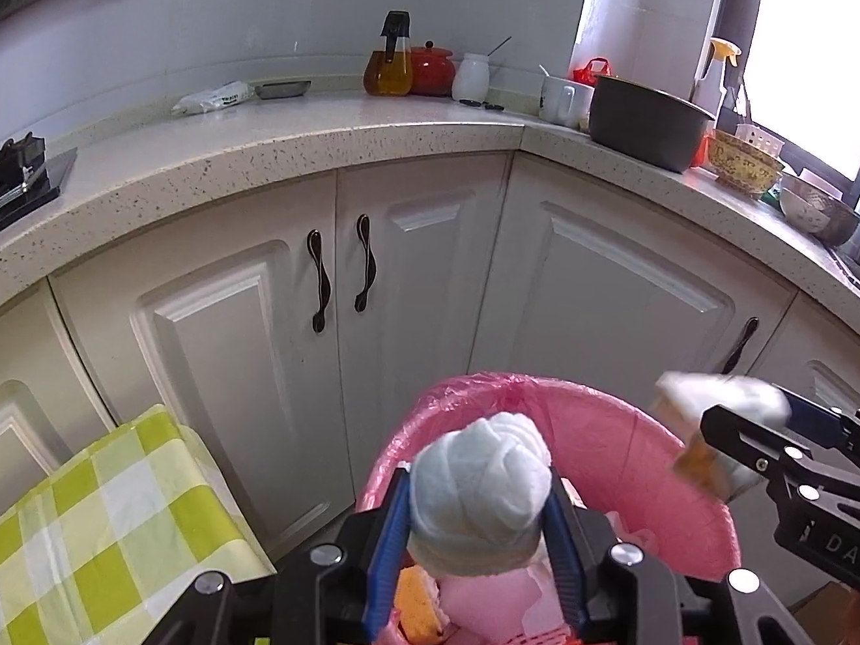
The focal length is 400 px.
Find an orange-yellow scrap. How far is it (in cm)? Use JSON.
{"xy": [419, 611], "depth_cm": 22.7}
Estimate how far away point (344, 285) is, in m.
0.447
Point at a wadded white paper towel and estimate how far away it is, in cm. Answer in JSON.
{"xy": [481, 494], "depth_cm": 10.5}
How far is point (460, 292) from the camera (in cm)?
66.2
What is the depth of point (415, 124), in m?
0.345
